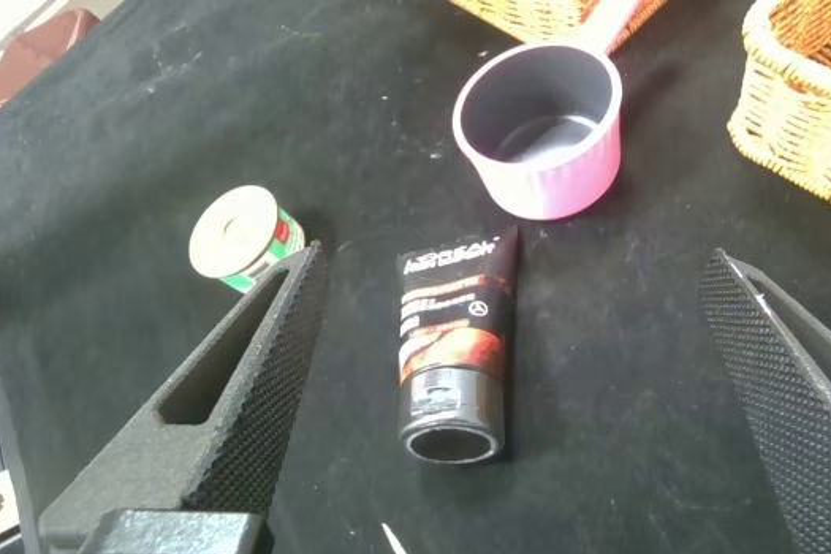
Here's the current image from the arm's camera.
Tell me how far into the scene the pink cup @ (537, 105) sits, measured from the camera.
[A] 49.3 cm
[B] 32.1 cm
[B] 32.1 cm
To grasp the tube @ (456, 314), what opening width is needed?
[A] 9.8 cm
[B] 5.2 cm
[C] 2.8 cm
[B] 5.2 cm
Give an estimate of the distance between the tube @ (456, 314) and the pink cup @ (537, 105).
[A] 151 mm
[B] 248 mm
[A] 151 mm
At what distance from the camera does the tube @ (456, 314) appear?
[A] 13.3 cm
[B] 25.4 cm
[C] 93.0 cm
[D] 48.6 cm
[B] 25.4 cm
